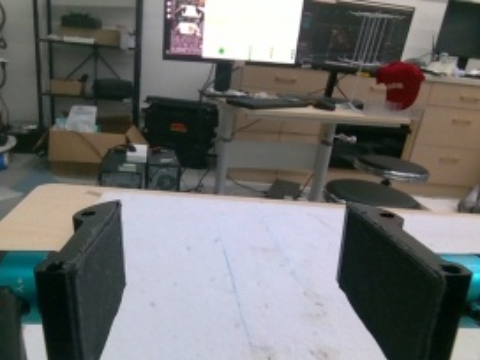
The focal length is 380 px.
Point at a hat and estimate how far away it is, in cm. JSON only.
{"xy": [403, 76], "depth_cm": 160.4}
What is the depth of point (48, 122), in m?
3.020
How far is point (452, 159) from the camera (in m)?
2.782
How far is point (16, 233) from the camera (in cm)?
39.0
